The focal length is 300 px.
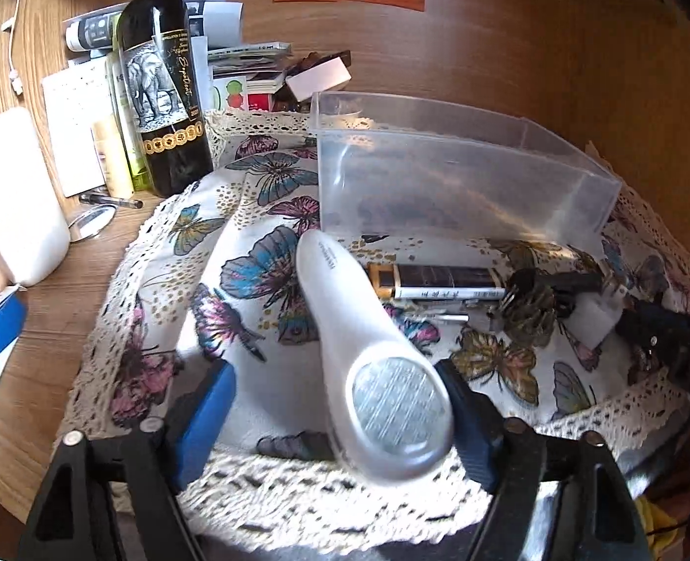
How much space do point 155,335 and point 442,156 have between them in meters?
0.19

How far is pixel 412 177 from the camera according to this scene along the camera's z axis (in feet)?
0.57

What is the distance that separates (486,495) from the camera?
0.280 ft

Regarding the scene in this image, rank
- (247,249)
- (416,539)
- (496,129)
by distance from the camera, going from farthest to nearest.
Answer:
(496,129)
(247,249)
(416,539)

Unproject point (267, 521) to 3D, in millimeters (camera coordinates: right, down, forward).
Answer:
(-26, 82, 77)

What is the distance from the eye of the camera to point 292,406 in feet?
0.37

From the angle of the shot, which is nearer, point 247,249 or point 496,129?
point 247,249

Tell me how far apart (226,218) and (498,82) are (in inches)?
17.96

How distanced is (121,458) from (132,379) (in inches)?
2.90

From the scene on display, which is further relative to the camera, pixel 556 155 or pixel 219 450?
pixel 556 155

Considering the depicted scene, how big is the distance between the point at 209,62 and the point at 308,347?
11.46 inches

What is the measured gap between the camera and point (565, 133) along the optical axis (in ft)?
1.35

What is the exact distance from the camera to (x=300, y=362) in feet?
0.43

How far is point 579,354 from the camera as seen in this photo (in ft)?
0.44

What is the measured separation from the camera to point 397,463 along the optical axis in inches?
2.76

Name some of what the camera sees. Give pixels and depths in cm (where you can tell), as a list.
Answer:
- white jug (13,203)
- clear plastic bin (457,178)
- butterfly cloth (255,272): 17.0 cm
- wine bottle (161,89): 18.5 cm
- dark slim box (432,281): 15.7 cm

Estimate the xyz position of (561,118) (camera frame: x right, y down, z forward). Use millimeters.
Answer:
(402, -298, 393)

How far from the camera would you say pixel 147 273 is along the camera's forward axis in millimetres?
161
